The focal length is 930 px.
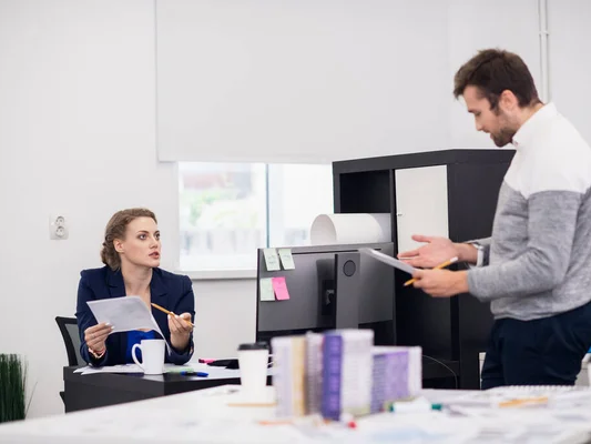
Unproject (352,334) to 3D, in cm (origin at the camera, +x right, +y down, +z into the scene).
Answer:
(10, 20, 167)

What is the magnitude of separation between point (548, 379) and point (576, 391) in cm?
35

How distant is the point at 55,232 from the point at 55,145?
1.40 ft

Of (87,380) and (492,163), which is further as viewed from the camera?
(492,163)

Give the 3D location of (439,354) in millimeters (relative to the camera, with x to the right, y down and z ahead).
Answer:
(580, 533, 3727)

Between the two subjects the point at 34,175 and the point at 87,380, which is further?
the point at 34,175

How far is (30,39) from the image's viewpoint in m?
4.54

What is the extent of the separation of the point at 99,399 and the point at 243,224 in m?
2.24

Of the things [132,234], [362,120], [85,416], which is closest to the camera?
[85,416]

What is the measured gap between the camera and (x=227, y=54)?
4.88m

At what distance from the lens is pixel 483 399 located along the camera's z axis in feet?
6.35

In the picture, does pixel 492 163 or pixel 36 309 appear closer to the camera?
pixel 492 163

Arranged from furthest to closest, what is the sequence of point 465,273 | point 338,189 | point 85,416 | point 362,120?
point 362,120 > point 338,189 > point 465,273 > point 85,416

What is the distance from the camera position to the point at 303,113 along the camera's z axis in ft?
16.5

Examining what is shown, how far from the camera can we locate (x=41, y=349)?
14.9 ft

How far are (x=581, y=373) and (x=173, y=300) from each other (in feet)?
5.02

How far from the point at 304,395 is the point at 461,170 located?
209 centimetres

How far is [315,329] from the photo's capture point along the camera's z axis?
3240 mm

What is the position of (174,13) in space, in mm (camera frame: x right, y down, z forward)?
(-622, -1070, 4765)

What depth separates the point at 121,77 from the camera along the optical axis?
468cm

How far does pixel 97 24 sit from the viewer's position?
4652 millimetres

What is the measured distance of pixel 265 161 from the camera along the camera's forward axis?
4945 millimetres

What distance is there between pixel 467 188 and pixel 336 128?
1591 millimetres
